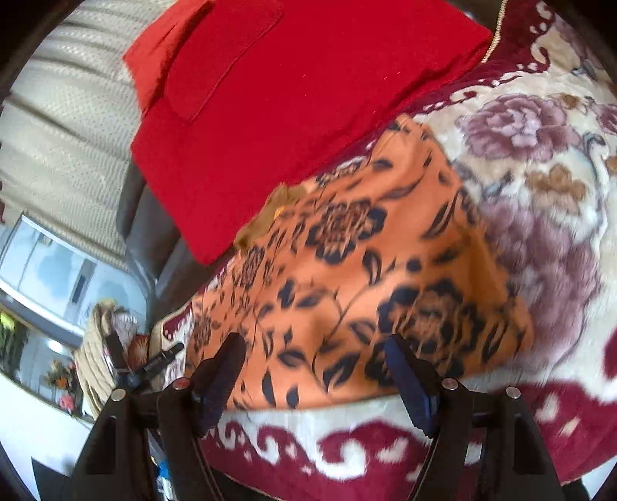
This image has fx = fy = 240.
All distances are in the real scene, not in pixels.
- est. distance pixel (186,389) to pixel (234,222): 49.9 cm
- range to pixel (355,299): 17.9 cm
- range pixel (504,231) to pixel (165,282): 96.0 cm
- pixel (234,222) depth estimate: 52.5 cm
